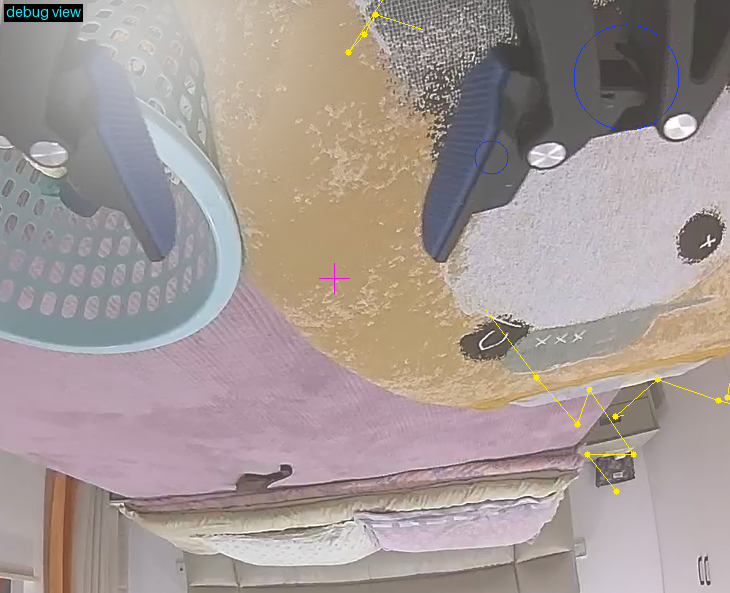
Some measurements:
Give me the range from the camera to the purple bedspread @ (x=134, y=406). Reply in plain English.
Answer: The purple bedspread @ (x=134, y=406) sits about 88 cm away.
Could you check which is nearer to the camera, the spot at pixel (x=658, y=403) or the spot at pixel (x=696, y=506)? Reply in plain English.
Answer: That would be the spot at pixel (x=696, y=506).
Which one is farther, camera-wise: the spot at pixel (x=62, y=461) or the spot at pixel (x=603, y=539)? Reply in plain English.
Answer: The spot at pixel (x=603, y=539) sits farther back.
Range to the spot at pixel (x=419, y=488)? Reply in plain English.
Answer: 155 cm or so.
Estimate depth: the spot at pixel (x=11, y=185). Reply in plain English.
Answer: It's 35 cm away.
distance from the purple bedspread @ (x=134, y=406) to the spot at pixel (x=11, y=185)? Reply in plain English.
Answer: About 64 cm, straight-line.
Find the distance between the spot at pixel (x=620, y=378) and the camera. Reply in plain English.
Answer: The depth is 47 cm.
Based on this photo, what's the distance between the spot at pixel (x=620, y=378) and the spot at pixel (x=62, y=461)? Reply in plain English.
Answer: Best guess: 145 cm.
